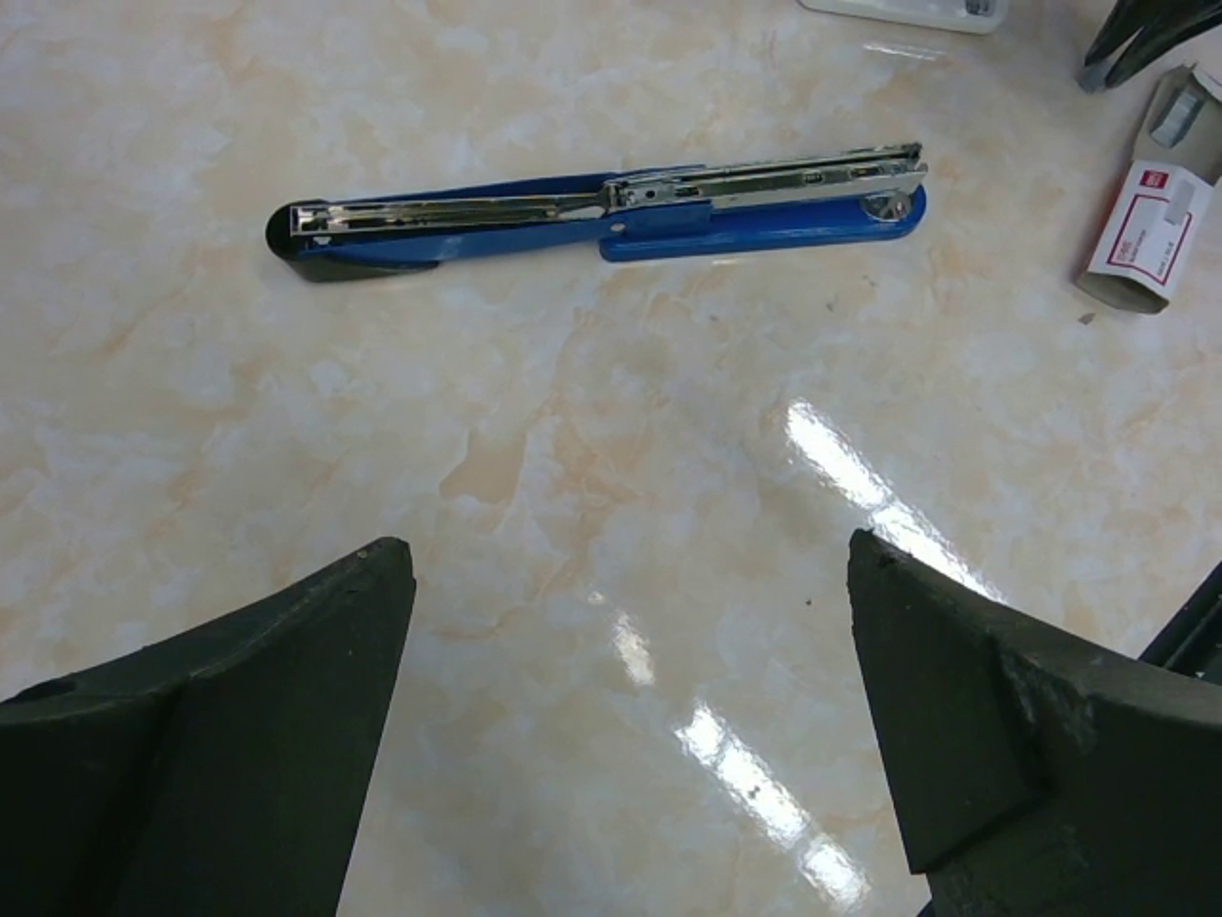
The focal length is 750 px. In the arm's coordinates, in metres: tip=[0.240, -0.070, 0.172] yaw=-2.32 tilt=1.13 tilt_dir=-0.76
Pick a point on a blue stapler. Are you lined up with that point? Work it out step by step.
Blue stapler: pixel (863, 195)
Spot straight below the gripper: (619, 609)
Offset right in the image ≈ 0.108 m
Offset up in the image ≈ 0.181 m
Image right, in the arm's axes = (cos(yaw), sin(yaw)) = (cos(-2.32), sin(-2.32)) = (-0.681, -0.732)
Image up, in the arm's axes = (-sin(yaw), cos(yaw)) = (0.732, -0.681)
Move = offset right × image right + offset up × image up = 0.108 × (-0.681, -0.732) + 0.181 × (0.732, -0.681) = (0.059, -0.202) m
New position = tip + move = (0.240, -0.070) + (0.059, -0.202) = (0.299, -0.272) m
Length of the move = √(0.059² + (-0.202)²) = 0.210 m
Lined up (within 0.02 m)? 0.210 ≥ 0.02, so no
